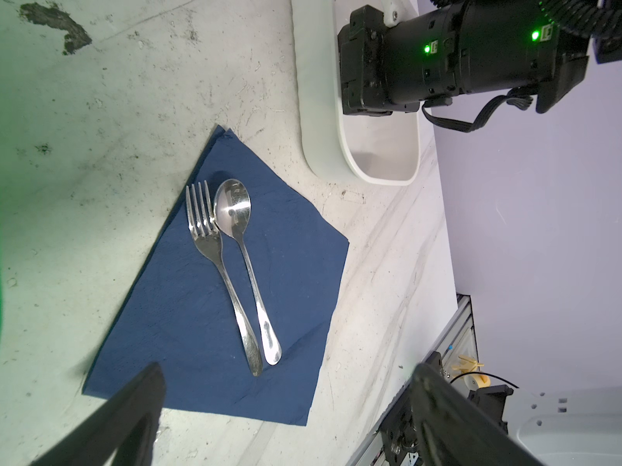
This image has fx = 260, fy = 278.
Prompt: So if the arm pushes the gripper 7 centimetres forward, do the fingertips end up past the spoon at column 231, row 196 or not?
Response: No.

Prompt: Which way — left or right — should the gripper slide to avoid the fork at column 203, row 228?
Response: Right.

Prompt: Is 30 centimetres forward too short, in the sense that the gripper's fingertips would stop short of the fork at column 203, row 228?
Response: No.

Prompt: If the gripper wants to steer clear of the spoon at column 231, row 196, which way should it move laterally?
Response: Right.

